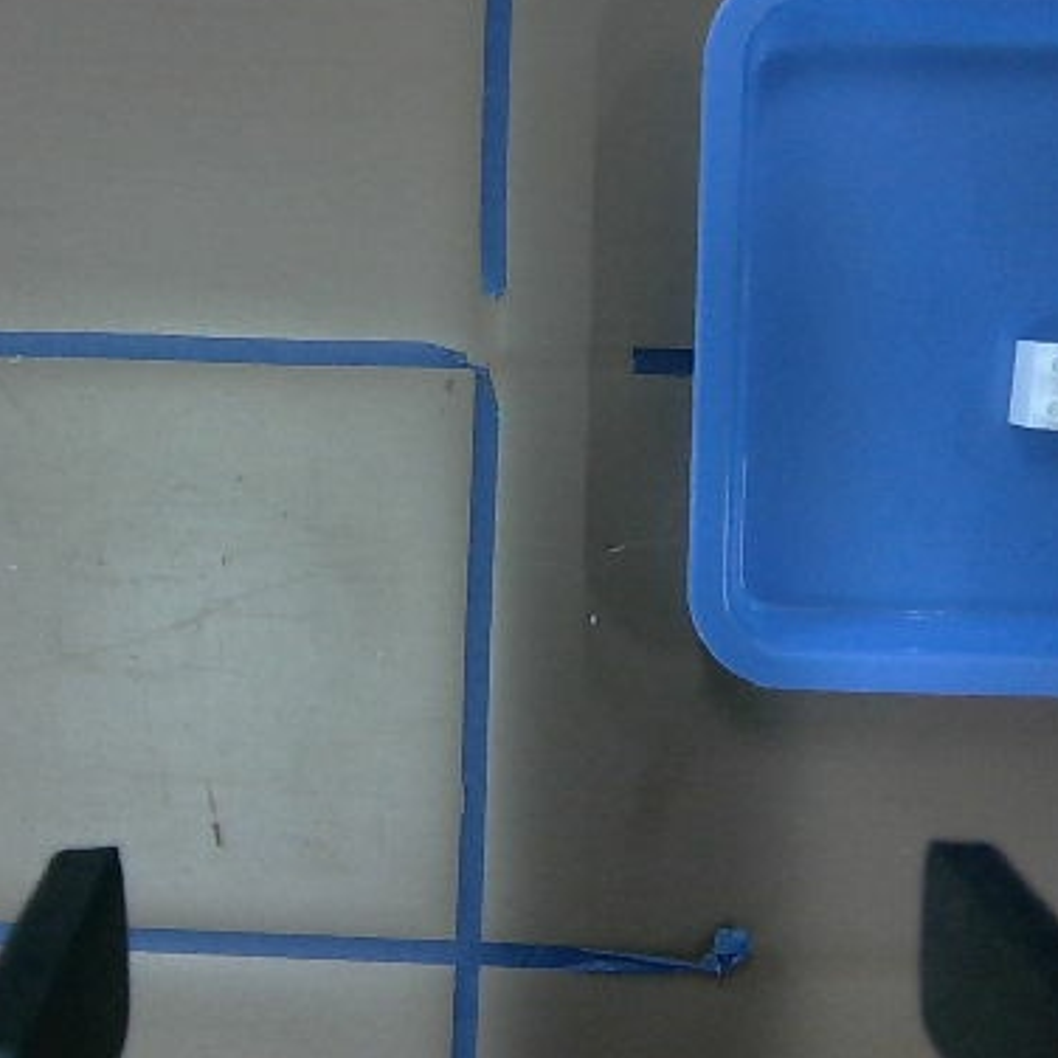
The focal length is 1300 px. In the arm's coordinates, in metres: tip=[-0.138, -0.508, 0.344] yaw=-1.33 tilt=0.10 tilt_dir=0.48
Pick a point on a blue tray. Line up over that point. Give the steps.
Blue tray: pixel (969, 158)
Spot straight below the gripper: (491, 520)
Offset right in the image ≈ 0.185 m
Offset up in the image ≈ 0.136 m
Image right, in the arm's axes = (cos(yaw), sin(yaw)) = (cos(-1.33), sin(-1.33)) = (0.238, -0.971)
Image up, in the arm's axes = (-sin(yaw), cos(yaw)) = (0.971, 0.238)
Move = offset right · image right + offset up · image up = 0.185 · (0.238, -0.971) + 0.136 · (0.971, 0.238) = (0.176, -0.147) m
Goal = tip + move = (-0.138, -0.508) + (0.176, -0.147) = (0.038, -0.655) m
Length of the move = √(0.176² + (-0.147)²) = 0.229 m
Lined up before the move (within 0.02 m)? 0.229 ≥ 0.02, so no
